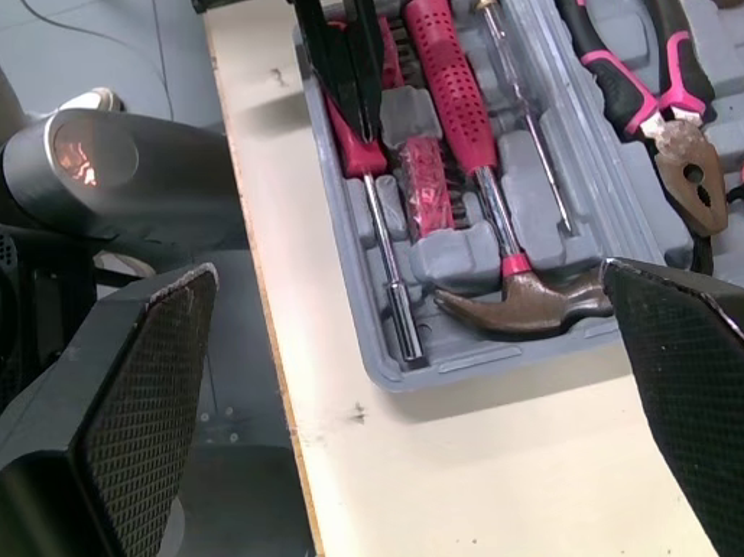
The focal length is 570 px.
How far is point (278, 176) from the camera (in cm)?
28.7
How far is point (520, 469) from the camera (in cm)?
23.1
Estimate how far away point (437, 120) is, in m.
0.28
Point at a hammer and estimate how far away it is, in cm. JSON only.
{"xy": [533, 306], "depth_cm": 23.8}
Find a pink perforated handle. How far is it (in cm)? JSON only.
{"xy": [452, 85], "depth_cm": 27.5}
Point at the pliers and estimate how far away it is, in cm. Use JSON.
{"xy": [668, 121], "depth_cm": 26.5}
